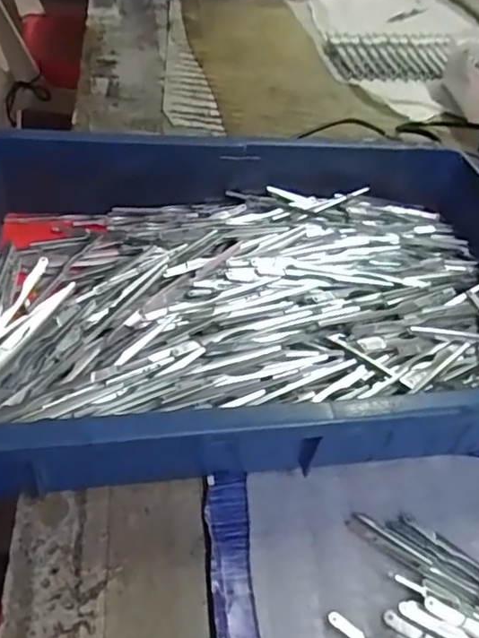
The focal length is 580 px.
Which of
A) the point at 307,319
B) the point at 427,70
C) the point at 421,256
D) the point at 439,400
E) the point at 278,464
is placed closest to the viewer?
the point at 439,400

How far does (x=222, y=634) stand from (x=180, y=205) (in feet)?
1.093

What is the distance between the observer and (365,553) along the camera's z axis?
0.326m

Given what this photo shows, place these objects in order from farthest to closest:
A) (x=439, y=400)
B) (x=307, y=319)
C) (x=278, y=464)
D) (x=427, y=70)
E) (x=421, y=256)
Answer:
(x=427, y=70)
(x=421, y=256)
(x=307, y=319)
(x=278, y=464)
(x=439, y=400)

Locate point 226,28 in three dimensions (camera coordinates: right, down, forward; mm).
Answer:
(-21, -460, 888)

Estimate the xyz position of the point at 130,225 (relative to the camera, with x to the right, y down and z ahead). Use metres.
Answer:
(-0.091, -0.078, 0.477)

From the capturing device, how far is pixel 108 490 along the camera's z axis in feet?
1.094

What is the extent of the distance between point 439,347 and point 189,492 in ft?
0.659

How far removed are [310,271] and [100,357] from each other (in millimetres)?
170

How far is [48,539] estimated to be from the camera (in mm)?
311

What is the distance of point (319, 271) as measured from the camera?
44.0 centimetres

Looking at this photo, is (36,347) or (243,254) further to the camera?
(243,254)

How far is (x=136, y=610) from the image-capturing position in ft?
0.962

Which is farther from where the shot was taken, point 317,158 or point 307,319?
point 317,158

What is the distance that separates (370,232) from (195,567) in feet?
0.989

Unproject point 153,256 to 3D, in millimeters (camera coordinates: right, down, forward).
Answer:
(-65, -48, 436)

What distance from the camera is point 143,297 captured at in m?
0.402

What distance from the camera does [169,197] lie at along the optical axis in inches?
19.52

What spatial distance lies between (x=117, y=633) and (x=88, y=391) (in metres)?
0.128

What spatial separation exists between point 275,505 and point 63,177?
307mm

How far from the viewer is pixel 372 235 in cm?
48.3

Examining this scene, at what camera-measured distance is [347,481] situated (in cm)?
35.5
